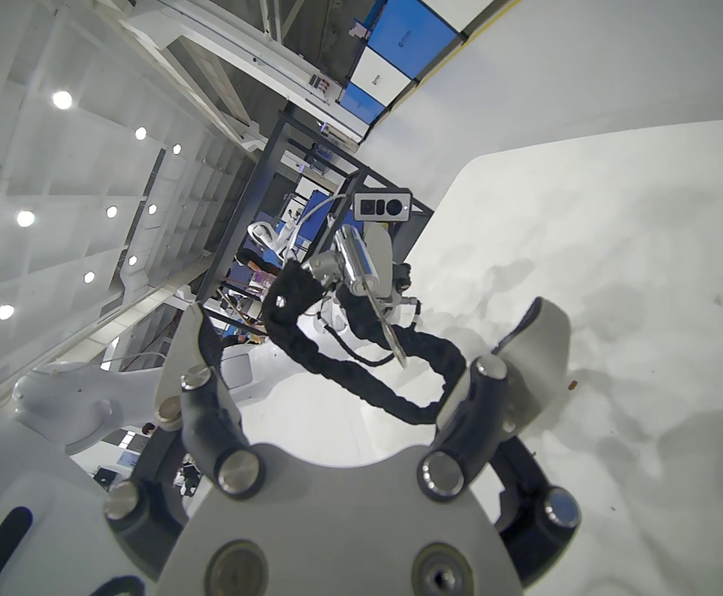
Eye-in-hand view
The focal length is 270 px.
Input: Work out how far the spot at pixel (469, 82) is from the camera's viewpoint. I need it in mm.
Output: 2748
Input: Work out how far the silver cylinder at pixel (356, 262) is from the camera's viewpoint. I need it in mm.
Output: 159
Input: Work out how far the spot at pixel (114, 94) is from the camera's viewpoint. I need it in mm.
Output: 3504
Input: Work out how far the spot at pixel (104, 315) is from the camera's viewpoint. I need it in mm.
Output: 5202
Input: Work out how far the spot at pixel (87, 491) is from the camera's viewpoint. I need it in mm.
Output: 270
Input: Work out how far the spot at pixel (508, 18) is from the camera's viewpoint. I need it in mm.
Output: 2546
